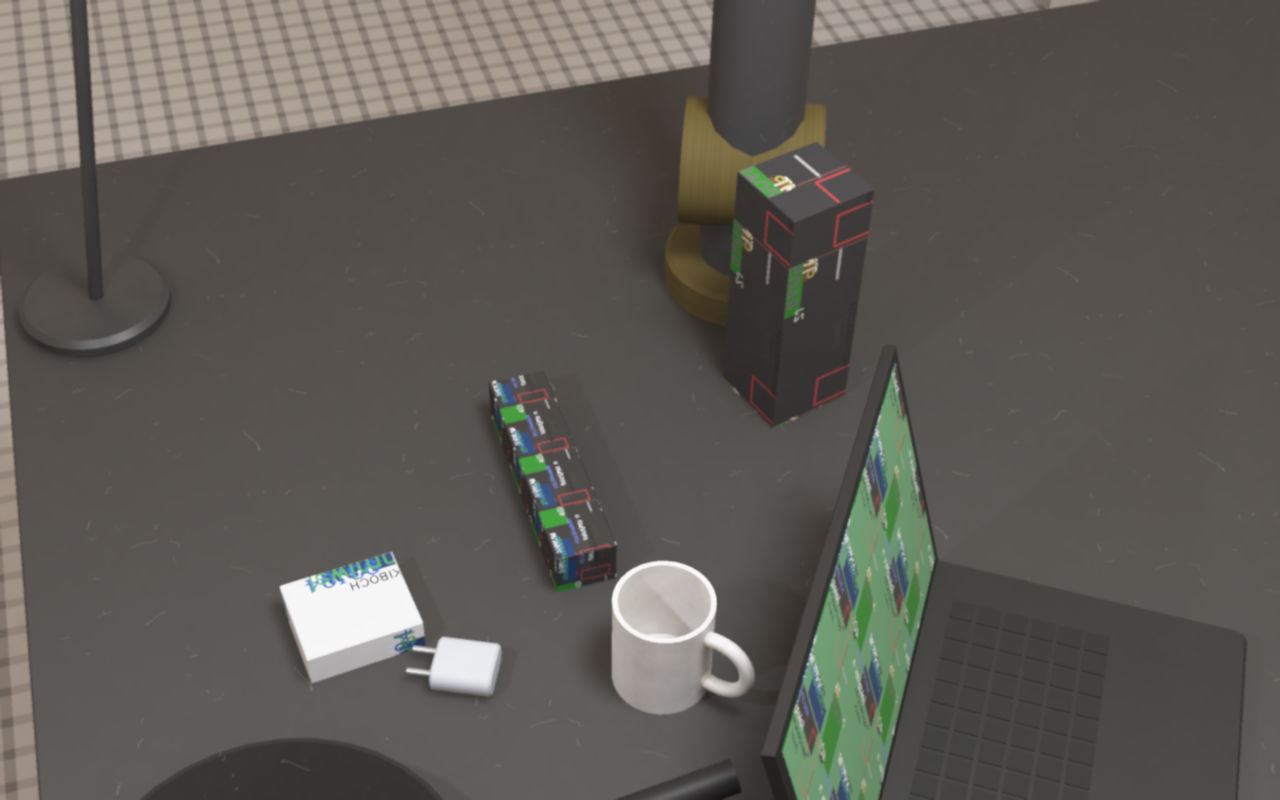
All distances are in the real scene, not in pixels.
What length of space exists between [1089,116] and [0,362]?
68.81 inches

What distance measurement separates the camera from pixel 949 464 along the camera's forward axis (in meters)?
1.32

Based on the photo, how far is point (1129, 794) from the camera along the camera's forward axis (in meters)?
1.09

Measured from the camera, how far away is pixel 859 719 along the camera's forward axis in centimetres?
103.2

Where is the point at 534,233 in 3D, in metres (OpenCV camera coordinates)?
(-0.095, -0.150, 1.515)

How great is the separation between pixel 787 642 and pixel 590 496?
0.18 m

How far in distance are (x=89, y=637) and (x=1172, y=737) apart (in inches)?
29.41

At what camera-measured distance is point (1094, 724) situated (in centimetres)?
113.0

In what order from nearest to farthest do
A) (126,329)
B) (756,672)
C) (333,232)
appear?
(756,672) → (126,329) → (333,232)

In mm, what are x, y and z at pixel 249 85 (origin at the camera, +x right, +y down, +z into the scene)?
(-738, -595, 3183)

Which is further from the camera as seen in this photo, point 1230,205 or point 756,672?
point 1230,205

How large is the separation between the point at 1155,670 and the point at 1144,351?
0.35m

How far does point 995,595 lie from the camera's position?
1.21 meters

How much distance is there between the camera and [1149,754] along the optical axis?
1.11 meters

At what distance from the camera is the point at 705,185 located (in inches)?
52.98

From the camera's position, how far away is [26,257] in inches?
58.20

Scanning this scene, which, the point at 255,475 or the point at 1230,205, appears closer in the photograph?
the point at 255,475

